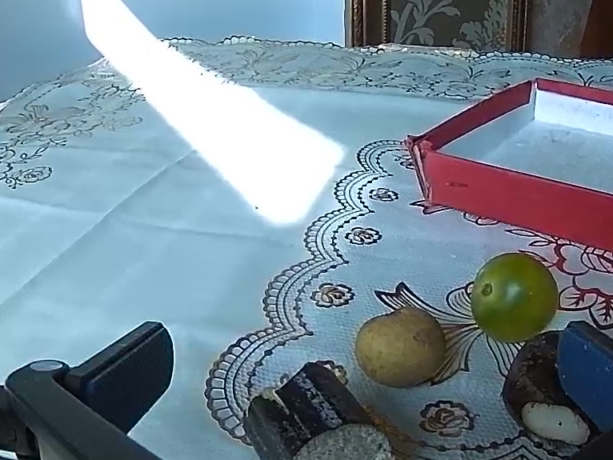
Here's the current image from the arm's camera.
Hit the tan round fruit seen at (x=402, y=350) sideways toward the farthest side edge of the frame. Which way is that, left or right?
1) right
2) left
2)
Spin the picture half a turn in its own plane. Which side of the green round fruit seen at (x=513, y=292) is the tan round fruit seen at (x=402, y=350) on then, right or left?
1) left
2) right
2)
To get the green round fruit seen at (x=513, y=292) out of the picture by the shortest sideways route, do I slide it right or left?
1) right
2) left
1)
